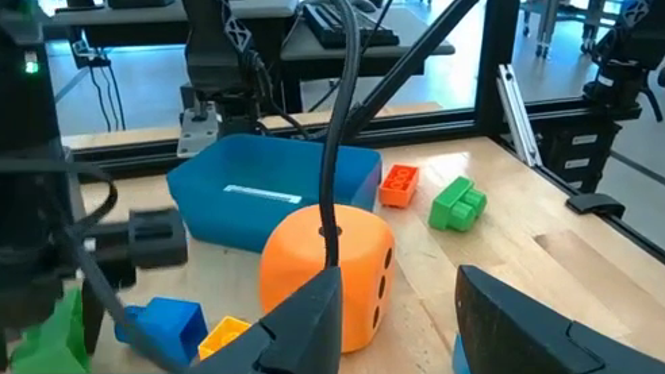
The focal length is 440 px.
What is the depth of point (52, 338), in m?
0.276
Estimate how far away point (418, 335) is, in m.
0.327
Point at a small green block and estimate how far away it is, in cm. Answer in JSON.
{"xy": [461, 201], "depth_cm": 44.6}
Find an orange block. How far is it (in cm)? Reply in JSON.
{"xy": [398, 187], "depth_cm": 48.2}
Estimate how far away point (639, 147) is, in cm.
262.3
